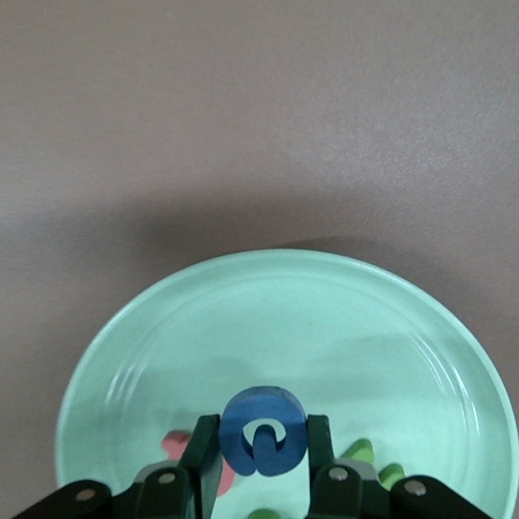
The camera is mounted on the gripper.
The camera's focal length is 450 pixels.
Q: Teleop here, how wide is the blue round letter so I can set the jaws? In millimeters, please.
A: I'd estimate 29 millimeters.
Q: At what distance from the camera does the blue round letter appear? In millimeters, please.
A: Maybe 148 millimeters.
